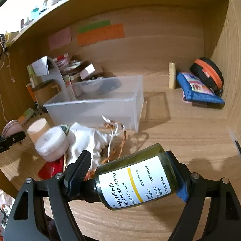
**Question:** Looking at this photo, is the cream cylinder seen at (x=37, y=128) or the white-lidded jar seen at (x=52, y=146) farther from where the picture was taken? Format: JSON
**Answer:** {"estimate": "cream cylinder"}

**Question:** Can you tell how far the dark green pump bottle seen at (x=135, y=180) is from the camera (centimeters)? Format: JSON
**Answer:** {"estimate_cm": 6.0}

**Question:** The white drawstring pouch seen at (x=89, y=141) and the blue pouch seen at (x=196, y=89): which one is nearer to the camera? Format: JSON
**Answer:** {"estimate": "white drawstring pouch"}

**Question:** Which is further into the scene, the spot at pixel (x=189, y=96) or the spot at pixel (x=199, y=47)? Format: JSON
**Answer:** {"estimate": "spot at pixel (x=199, y=47)"}

